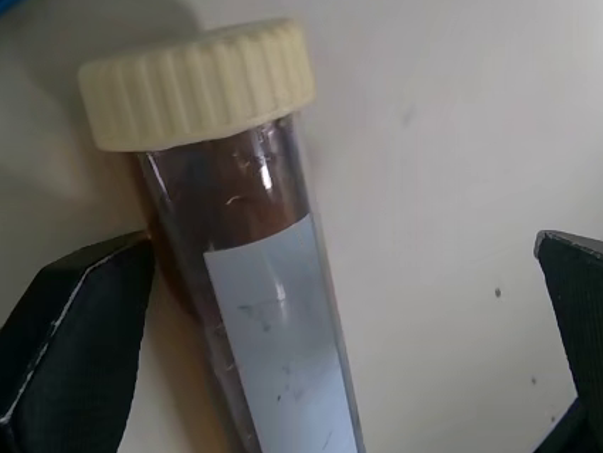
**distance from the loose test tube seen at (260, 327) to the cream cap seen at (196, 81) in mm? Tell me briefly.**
41mm

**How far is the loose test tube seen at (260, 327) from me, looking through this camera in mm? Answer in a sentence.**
I'd estimate 94mm.

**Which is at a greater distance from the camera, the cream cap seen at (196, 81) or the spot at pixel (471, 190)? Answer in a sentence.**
The spot at pixel (471, 190) sits farther back.

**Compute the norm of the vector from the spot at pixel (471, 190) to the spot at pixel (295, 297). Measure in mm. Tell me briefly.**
~80mm

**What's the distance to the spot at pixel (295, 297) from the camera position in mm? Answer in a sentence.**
I'd say 95mm.

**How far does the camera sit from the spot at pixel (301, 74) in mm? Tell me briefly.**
Approximately 87mm.

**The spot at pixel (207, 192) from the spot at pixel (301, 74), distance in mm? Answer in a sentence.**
It's about 23mm.

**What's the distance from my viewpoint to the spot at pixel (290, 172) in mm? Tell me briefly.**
Somewhere near 91mm.

